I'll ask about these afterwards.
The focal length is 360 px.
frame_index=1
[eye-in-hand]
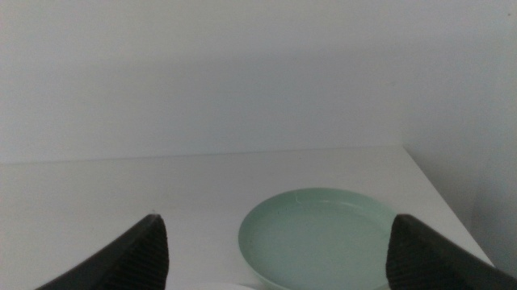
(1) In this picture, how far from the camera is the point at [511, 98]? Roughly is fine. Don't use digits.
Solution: Fifty-six centimetres.
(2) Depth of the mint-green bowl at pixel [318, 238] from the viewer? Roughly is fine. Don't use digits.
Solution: Forty-two centimetres.
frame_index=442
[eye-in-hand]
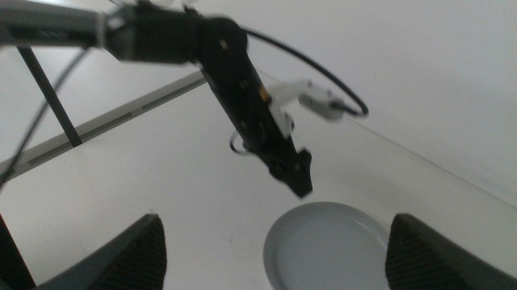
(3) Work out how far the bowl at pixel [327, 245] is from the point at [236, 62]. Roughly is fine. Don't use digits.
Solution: Thirty-one centimetres.
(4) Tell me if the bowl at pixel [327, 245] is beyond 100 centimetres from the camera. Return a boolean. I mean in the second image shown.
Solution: False
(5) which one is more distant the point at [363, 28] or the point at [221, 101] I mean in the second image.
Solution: The point at [363, 28].
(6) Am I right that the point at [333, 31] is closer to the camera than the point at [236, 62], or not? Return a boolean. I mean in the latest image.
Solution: False
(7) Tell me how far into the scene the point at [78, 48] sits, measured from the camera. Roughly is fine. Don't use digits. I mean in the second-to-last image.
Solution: Fifty-nine centimetres.
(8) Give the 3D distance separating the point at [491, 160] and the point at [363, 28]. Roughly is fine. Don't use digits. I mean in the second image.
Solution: Twenty-eight centimetres.
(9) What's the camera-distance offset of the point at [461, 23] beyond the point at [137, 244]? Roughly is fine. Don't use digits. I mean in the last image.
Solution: Forty centimetres.
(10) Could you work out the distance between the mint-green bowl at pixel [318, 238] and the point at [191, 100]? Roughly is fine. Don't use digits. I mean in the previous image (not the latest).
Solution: Thirty-three centimetres.
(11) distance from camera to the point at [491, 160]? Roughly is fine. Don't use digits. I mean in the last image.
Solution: Fifty-five centimetres.
